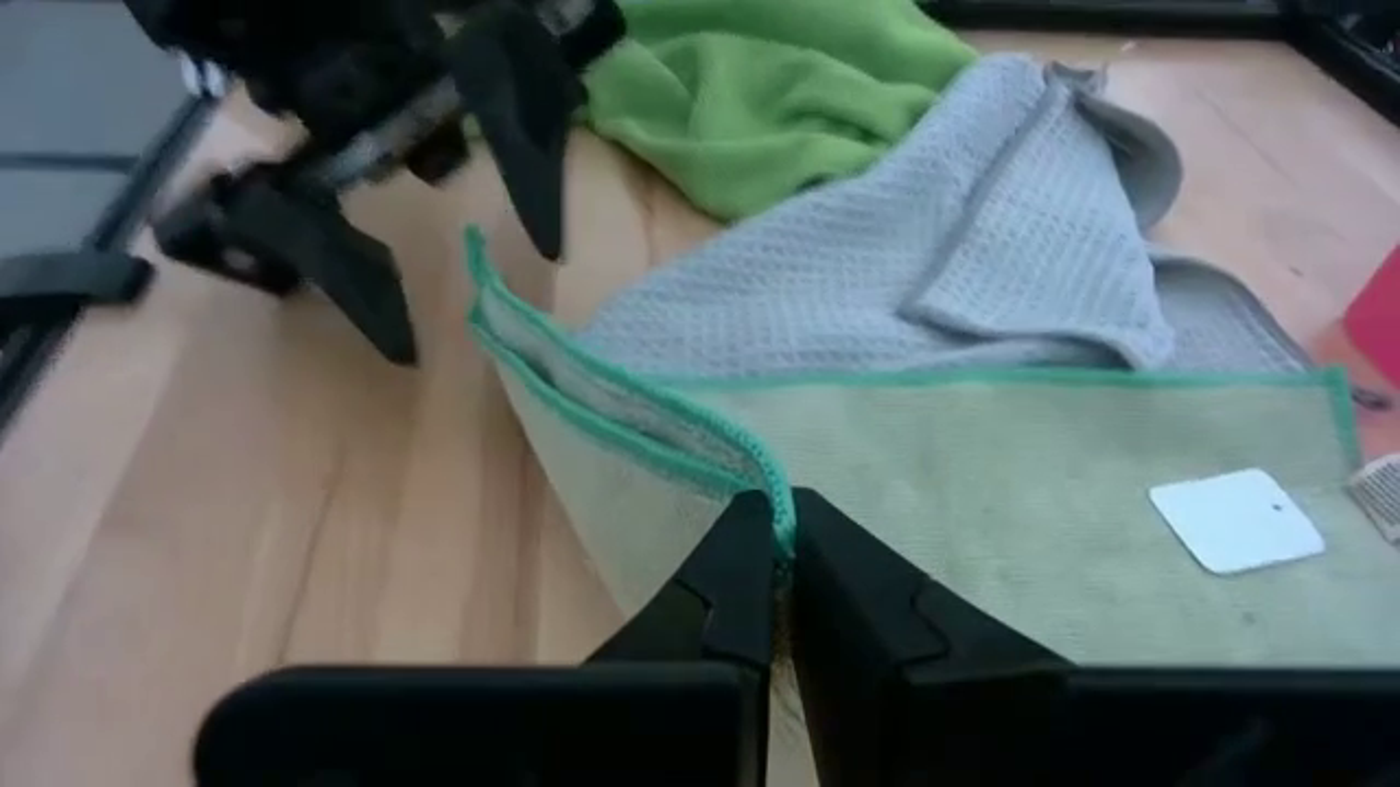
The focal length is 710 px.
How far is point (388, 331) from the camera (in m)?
0.242
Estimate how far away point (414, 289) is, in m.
0.299
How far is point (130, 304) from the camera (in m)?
0.280
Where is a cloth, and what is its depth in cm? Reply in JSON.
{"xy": [760, 95], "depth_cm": 36.6}
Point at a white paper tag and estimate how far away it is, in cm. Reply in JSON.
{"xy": [1241, 525], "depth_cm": 25.6}
